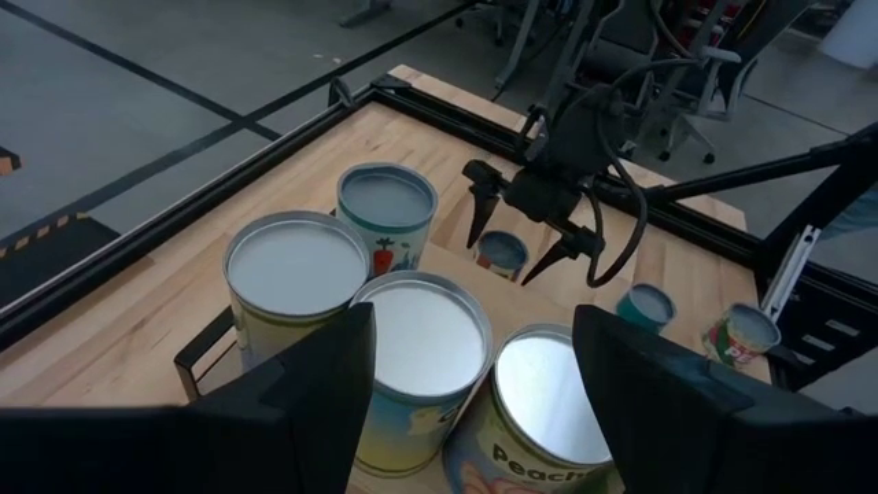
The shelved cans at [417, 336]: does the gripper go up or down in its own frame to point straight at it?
down
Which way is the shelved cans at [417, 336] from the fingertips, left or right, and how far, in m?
left: 0.02 meters
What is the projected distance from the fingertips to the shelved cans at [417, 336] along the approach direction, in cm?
7 centimeters
